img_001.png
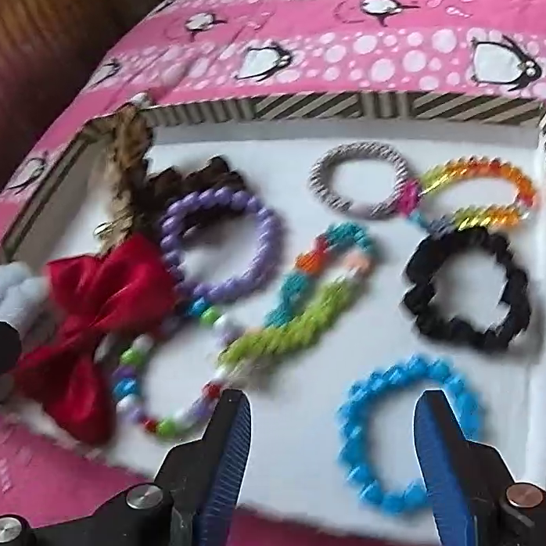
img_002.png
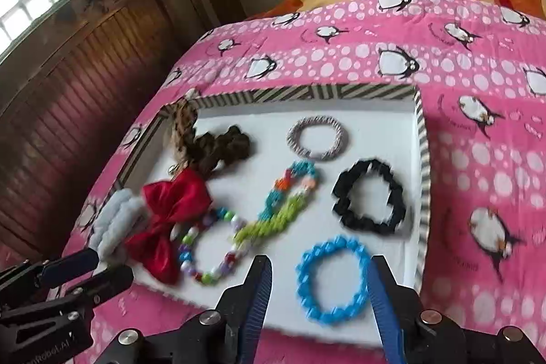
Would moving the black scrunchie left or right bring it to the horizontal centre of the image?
Left.
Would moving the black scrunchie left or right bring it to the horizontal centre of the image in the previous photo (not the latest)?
Left.
